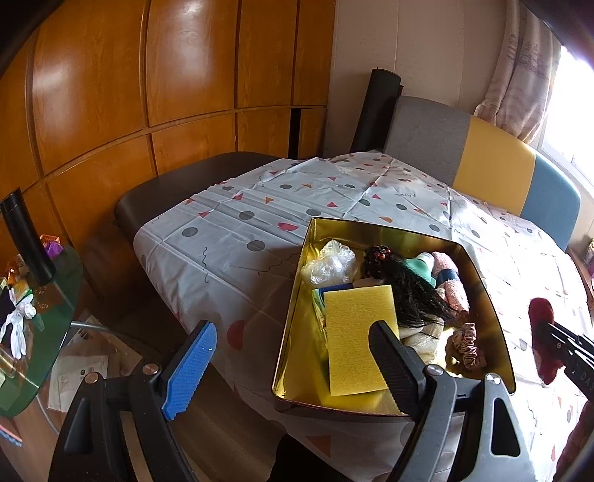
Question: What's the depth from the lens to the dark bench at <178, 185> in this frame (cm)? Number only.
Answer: 57.4

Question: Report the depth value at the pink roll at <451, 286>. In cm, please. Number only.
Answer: 26.3

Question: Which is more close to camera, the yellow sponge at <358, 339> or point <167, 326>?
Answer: yellow sponge at <358, 339>

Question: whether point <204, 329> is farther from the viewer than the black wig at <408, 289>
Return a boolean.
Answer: False

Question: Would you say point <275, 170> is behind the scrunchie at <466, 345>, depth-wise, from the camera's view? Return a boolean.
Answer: True

